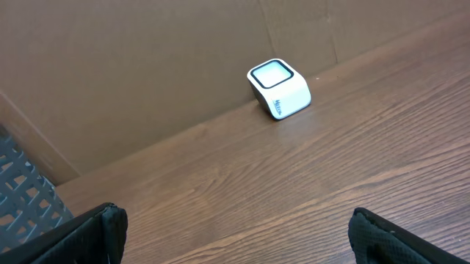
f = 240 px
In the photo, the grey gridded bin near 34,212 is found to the left of the gripper.
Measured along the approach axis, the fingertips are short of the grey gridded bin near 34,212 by 137 mm.
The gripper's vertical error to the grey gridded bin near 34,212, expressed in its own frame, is 135 mm down.
